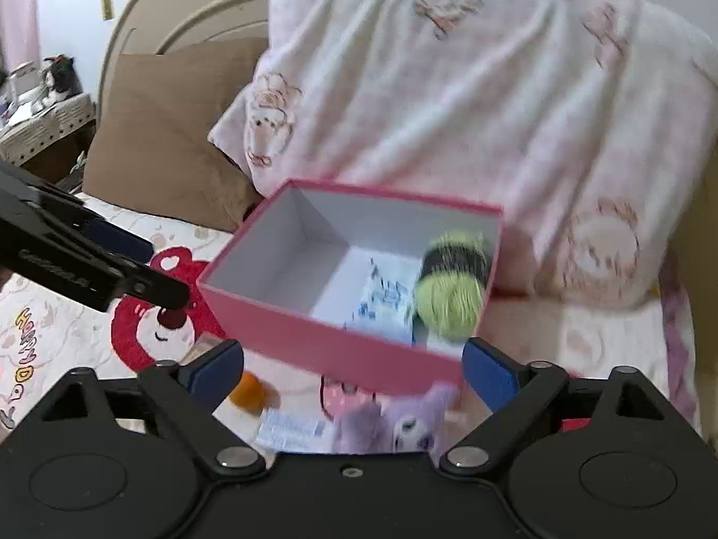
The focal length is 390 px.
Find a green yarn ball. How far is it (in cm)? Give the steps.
Pixel: (451, 286)
Edges: (420, 275), (484, 293)
Size in the image = sqrt((484 - 420)**2 + (293 - 275)**2) = 66 px
Physical size ~ 7.2 cm
Depth = focal length * physical size / size in the image = 390 * 7.2 / 66 = 42.5 cm
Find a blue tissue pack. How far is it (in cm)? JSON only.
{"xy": [383, 302], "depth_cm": 45.3}
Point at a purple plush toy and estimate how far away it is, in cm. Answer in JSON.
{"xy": [399, 423], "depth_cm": 31.5}
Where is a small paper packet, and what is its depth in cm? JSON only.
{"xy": [289, 431], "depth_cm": 35.0}
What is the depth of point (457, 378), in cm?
30.2
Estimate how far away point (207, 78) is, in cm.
60.0
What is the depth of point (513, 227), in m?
0.43
